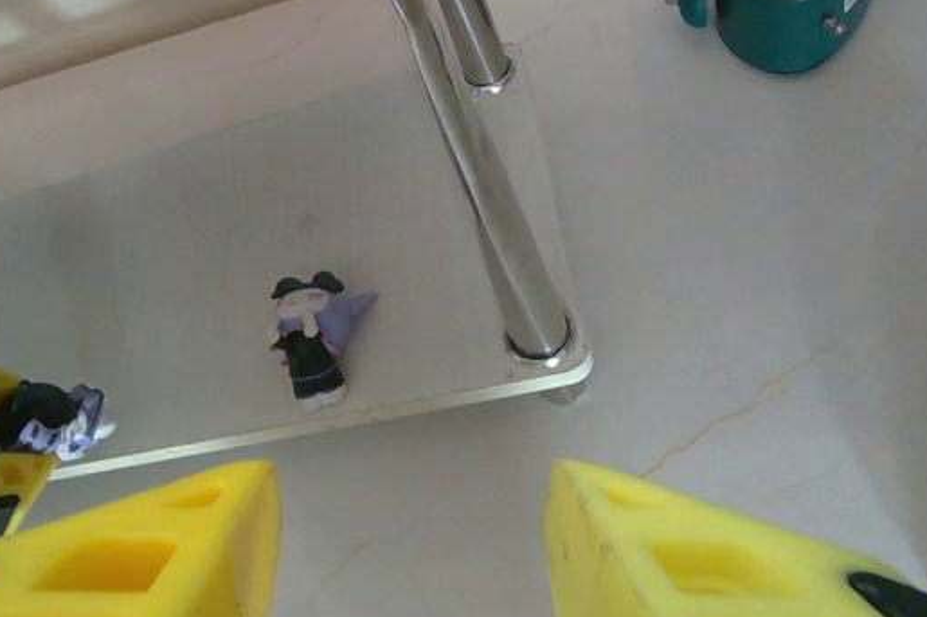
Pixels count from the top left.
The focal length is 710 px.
With 16 cm more along my pointing direction, would I still be short of the metal leg located at 461,99? True or false?
False.
pointing at the metal leg located at 461,99: required horizontal and vertical move
Tell me briefly.
Roughly 1.2 cm to the right and 2.4 cm up.
